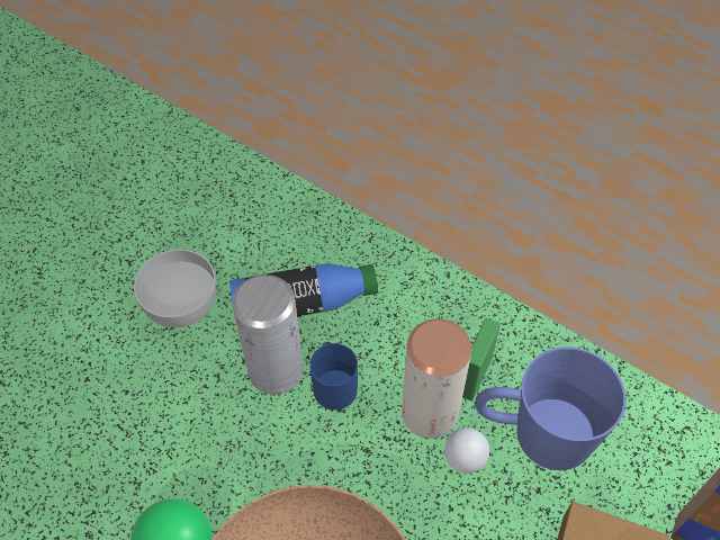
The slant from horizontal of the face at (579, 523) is 0°.
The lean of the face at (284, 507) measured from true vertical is 29°.
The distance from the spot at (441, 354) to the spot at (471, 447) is 11 centimetres.
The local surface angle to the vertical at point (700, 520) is 0°.
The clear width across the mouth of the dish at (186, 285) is 8 centimetres.
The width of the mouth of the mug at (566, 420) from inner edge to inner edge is 8 centimetres.
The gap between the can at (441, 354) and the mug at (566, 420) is 1 centimetre.
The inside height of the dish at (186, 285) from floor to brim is 2 centimetres.
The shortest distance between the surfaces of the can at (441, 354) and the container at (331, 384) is 4 centimetres.
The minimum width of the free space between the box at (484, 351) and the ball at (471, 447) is 4 centimetres.
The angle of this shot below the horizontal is 56°.
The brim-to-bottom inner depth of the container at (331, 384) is 5 centimetres.
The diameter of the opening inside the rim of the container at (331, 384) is 4 centimetres.
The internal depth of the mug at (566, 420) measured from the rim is 8 centimetres.
